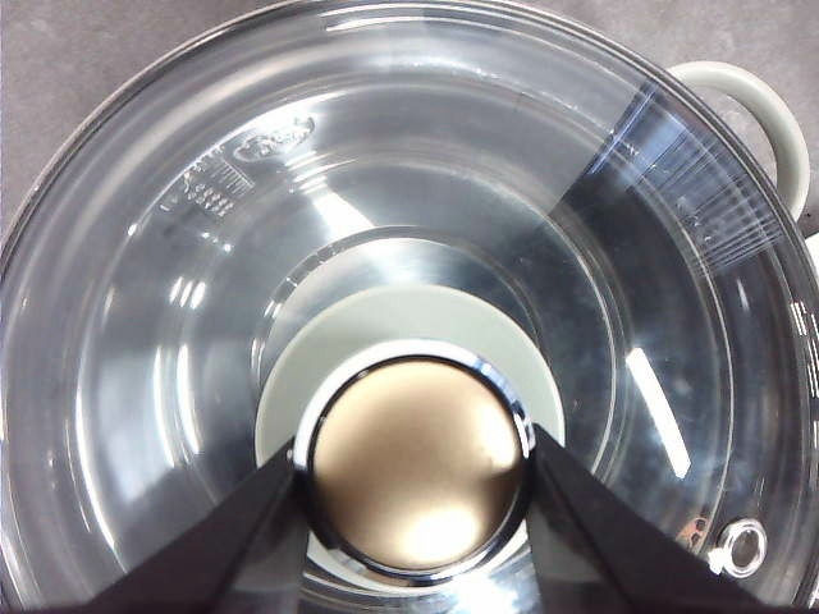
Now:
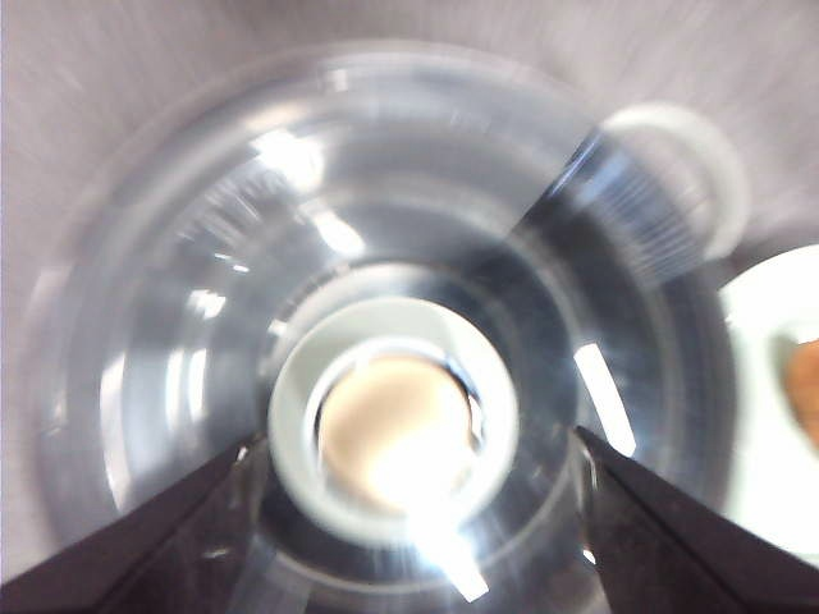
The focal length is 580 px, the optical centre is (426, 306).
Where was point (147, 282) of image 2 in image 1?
[116, 263]
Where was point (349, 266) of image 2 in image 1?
[354, 239]
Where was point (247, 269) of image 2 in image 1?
[235, 246]
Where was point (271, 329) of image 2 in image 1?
[268, 311]
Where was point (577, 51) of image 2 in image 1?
out of view
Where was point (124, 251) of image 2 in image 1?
[85, 228]
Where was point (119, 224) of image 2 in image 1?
[77, 196]
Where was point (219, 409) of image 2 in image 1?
[209, 400]
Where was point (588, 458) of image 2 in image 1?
on the gripper
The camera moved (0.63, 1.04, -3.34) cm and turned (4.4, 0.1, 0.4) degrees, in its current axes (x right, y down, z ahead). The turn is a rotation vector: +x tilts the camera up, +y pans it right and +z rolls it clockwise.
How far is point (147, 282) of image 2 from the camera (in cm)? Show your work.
Match in image 1: (116, 263)
Lens distortion: small
With the camera's turn undone = (116, 263) rotated by (-4.4, -0.1, -0.4) degrees = (115, 310)
Parallax in x = 115 - 147 = -32 px
Pixels from centre = 115 - 426 = -311 px
Depth = (focal length × move right - pixels from centre × move ahead) / parallax = (580 × 0.63 - (-311) × (-3.34)) / (-32) = (365.4 - 1038.74) / (-32) = -673.34 / (-32) = 21.0 cm
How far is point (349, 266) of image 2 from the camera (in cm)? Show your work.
Match in image 1: (354, 239)
Lens distortion: small
With the camera's turn undone = (354, 239) rotated by (-4.4, -0.1, -0.4) degrees = (353, 284)
Parallax in y = 284 - 266 = 18 px
Pixels from centre = 284 - 306 = -22 px
Depth = (focal length × move down - pixels from centre × move ahead) / parallax = (580 × 1.04 - (-22) × (-3.34)) / 18 = (603.2 - 73.48) / 18 = 529.72 / 18 = 29.4 cm
